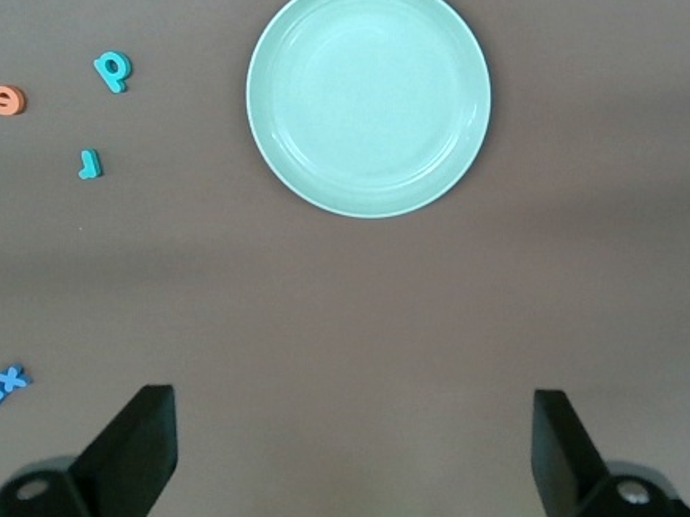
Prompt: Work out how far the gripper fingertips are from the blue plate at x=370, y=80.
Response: Roughly 14.7 inches.

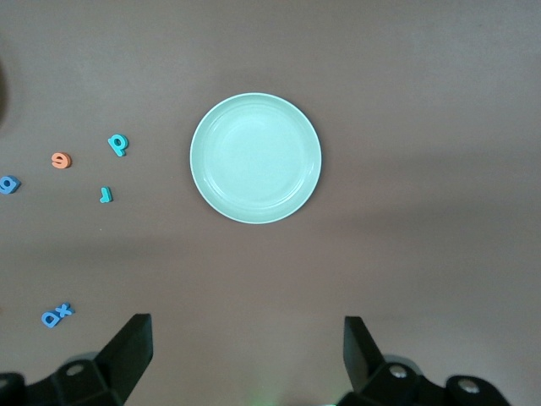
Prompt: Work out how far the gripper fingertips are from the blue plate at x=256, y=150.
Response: Roughly 14.7 inches.

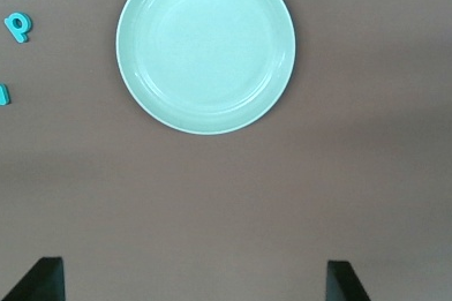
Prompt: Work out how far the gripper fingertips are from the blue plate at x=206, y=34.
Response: Roughly 14.7 inches.

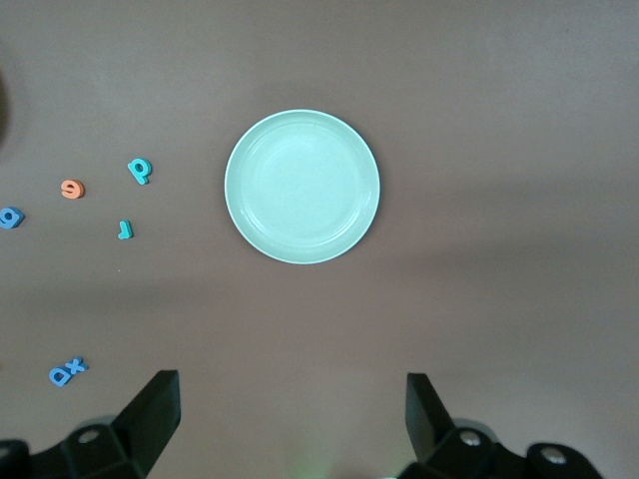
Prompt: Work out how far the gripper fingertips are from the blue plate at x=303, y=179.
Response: Roughly 14.7 inches.

